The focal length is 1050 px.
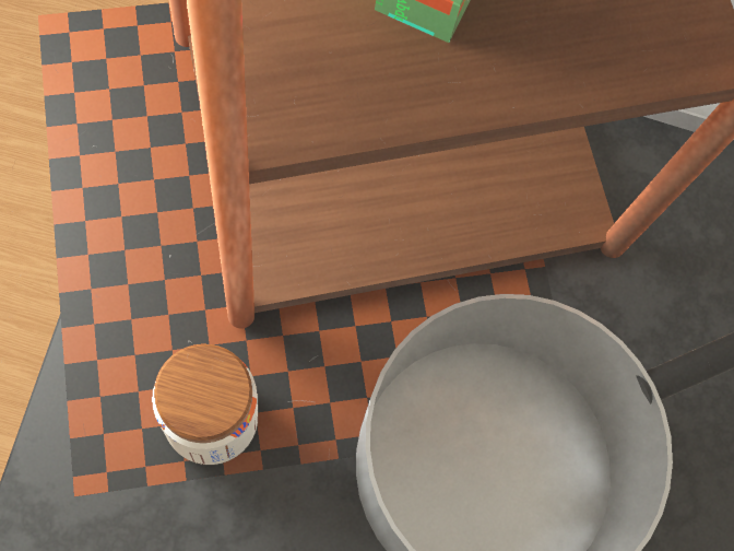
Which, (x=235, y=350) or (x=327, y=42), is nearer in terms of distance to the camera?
(x=327, y=42)

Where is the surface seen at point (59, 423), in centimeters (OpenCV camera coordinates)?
(-22.8, 11.0, 77.3)

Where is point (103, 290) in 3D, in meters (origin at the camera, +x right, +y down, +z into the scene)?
(-0.204, 0.011, 0.808)

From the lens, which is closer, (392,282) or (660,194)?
(660,194)

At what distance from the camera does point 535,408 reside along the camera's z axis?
0.805 metres

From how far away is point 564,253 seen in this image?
33.30 inches

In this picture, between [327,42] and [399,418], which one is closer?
[327,42]

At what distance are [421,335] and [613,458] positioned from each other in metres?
0.188

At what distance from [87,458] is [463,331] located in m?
0.291

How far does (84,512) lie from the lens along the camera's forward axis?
2.479 ft

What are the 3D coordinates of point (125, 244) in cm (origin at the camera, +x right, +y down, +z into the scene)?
(-19.0, -2.4, 82.1)

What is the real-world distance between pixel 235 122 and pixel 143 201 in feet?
1.228

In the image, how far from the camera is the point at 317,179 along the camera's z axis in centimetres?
83.3

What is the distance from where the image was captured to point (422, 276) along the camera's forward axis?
2.684ft

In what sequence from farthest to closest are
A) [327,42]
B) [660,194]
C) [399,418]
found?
1. [399,418]
2. [660,194]
3. [327,42]

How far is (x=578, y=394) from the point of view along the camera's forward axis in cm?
81.2

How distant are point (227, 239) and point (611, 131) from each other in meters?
0.405

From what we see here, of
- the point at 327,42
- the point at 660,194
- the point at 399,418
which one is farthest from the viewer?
the point at 399,418

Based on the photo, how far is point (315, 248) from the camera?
815 mm

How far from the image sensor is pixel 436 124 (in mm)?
575

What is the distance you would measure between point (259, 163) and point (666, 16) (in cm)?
25.0

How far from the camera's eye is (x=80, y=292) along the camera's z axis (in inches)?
31.71

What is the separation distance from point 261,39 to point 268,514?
357 millimetres
